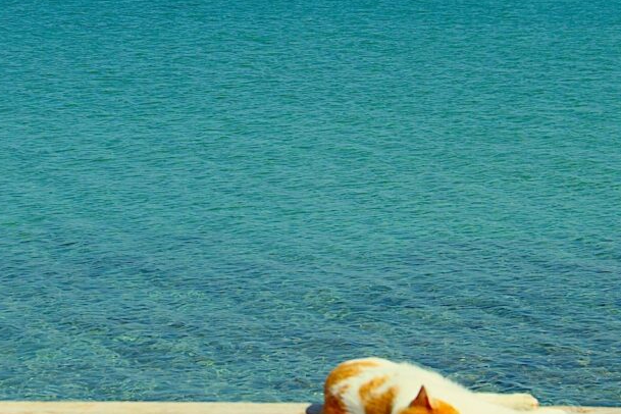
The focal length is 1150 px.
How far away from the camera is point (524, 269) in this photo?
1391cm

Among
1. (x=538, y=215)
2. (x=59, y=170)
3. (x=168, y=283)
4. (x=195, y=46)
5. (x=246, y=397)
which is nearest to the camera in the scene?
(x=246, y=397)

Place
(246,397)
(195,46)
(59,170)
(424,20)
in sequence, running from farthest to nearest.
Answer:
(424,20) → (195,46) → (59,170) → (246,397)

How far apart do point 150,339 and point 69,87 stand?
1744 cm

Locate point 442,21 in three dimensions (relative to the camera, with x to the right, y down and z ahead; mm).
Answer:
(4687, -6594, 40884)

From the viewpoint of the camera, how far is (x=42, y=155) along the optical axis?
20.9 metres

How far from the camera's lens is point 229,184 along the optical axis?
18.7 m

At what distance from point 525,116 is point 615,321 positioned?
1263cm

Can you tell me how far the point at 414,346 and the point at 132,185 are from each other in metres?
8.15

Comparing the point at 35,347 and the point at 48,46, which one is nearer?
the point at 35,347

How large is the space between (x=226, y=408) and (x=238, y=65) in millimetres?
24394

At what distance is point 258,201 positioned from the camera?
1752 centimetres

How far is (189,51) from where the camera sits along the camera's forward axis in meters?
33.9

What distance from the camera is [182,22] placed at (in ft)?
133

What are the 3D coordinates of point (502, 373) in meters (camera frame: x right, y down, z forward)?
(1.81, 1.57, 10.95)

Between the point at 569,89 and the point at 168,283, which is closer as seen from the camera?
the point at 168,283

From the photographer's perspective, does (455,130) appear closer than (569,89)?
Yes

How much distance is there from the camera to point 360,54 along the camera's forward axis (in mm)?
33465

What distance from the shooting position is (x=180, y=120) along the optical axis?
24071 mm

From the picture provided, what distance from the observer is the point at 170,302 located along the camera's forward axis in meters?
12.9

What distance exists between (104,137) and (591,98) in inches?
438

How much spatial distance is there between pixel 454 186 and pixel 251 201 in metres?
3.32

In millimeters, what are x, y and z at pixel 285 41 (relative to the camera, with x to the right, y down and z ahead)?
(-803, -5220, 36140)
